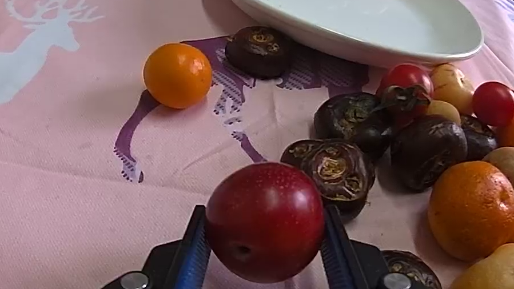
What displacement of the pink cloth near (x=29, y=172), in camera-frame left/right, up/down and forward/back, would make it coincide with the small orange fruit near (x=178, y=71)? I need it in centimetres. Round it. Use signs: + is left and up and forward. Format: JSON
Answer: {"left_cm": -7, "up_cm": 5, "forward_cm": 3}
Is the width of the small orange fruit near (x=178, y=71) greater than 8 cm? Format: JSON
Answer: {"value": false}
